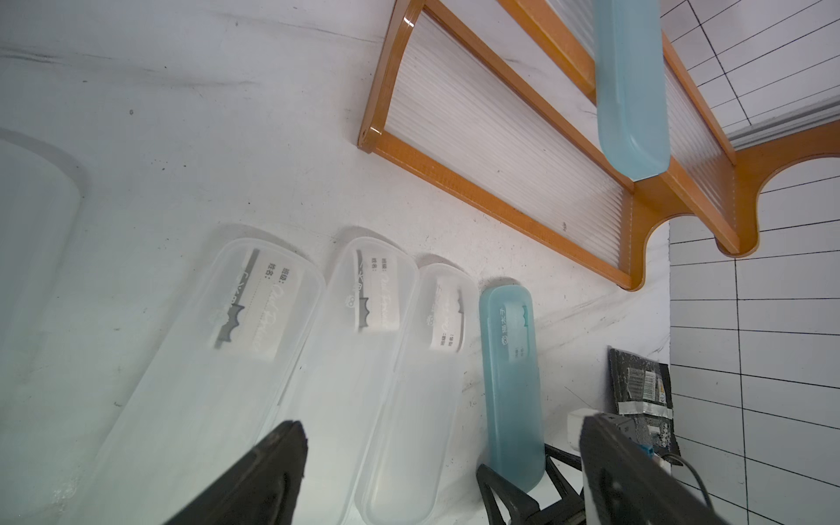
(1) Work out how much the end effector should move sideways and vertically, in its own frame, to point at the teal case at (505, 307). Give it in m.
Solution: right 0.089 meters, then down 0.113 meters
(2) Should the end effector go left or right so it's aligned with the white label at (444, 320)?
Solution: right
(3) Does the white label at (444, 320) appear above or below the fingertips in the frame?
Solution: above
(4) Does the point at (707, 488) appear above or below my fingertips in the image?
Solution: below
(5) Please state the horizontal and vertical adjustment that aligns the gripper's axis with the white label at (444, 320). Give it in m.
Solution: right 0.015 meters, then down 0.098 meters
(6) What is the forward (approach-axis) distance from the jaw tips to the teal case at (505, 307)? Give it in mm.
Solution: 227 millimeters
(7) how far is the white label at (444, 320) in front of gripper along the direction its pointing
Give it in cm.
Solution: 18.4 centimeters
